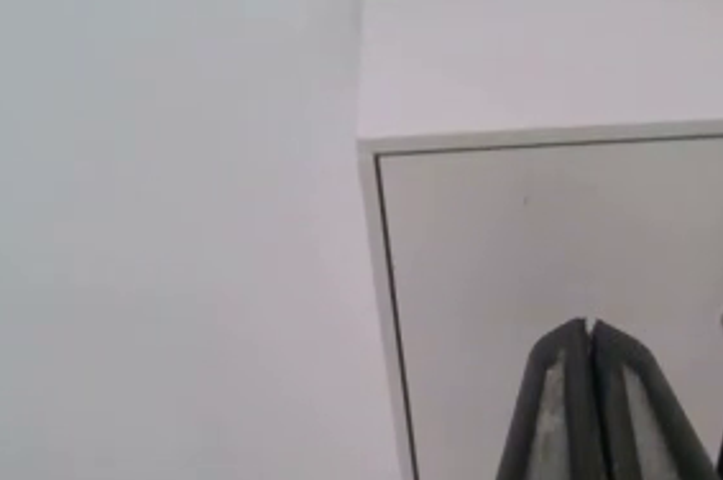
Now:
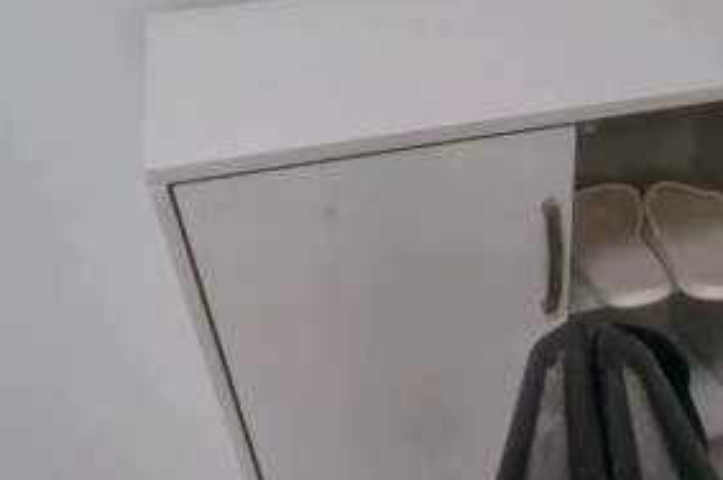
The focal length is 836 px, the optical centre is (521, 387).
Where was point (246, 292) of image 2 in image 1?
[433, 269]
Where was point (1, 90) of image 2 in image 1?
[224, 52]
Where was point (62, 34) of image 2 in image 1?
[286, 2]
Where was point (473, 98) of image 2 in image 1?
[688, 96]
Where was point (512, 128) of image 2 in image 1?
out of view
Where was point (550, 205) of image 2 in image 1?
out of view
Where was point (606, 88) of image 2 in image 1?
out of view
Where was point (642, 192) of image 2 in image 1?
out of view
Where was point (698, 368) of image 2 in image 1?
out of view
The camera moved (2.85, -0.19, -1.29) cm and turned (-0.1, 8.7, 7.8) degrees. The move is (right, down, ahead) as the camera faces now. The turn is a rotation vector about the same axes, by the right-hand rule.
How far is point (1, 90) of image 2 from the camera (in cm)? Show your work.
Match in image 1: (224, 52)
Lens distortion: too large to triangulate
Depth: about 65.0 cm
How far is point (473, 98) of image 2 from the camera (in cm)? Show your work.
Match in image 1: (688, 96)
Lens distortion: small
With the camera's turn undone = (688, 96) rotated by (0.1, -8.7, -7.8) degrees = (519, 88)
Parallax in x = 519 - 473 = 46 px
Pixels from centre = 519 - 521 = -2 px
Depth = (focal length * move right - pixels from centre * move ahead) / parallax = (836 * 2.85 - (-2) * (-1.29)) / 46 = (2382.6 - 2.58) / 46 = 2380.02 / 46 = 51.7 cm
